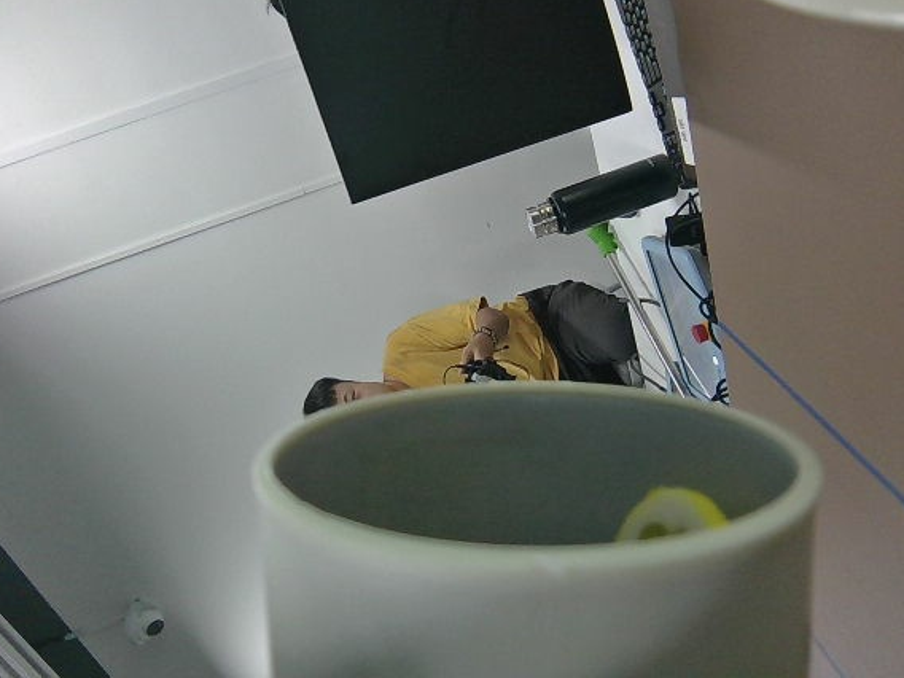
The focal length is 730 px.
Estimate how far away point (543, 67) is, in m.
0.77
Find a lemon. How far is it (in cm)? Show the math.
Position in the image: (669, 510)
Edges: (625, 517), (715, 503)
Apparent size = √((715 − 625)² + (517 − 503)²) = 91 px
Real size ≈ 1.8 cm
Depth = focal length × real size / apparent size = 730 × 1.8 / 91 = 14.4 cm
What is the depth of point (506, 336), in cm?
214.3
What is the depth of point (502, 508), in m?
0.15
